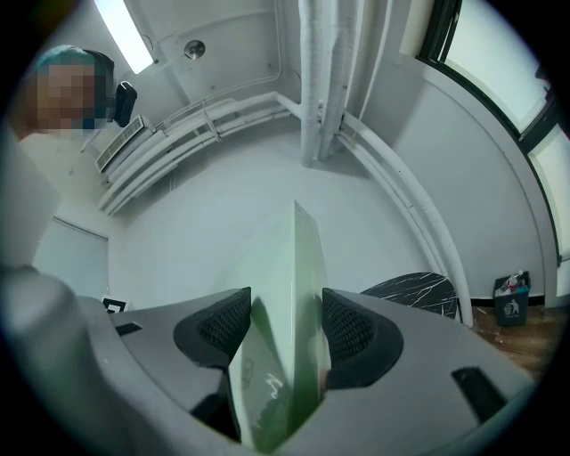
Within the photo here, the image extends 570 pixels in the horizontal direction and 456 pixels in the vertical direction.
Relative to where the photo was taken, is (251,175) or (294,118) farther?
(294,118)

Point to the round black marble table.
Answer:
(419,290)

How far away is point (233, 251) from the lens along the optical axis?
1.084 meters

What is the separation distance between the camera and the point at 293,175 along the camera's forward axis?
4.236 feet

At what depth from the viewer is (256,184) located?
128.3 centimetres

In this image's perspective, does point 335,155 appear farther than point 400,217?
Yes

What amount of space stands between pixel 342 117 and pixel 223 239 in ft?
4.779

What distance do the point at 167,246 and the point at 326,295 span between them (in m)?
1.650

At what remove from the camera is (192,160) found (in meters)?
1.508

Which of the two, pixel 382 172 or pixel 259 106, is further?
pixel 259 106

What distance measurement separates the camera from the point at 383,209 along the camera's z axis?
1.116m

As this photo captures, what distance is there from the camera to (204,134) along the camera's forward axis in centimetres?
114.4

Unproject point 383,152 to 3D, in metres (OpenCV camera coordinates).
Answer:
(0.674, -0.508, 0.738)

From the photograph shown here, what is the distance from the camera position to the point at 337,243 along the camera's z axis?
105.3 cm

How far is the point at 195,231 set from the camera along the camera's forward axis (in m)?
1.167

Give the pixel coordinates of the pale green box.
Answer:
(284,303)

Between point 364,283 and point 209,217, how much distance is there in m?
1.490

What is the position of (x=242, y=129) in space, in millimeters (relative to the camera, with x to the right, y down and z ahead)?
(-610, -1381, 1626)

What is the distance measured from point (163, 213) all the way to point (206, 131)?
3.493 feet
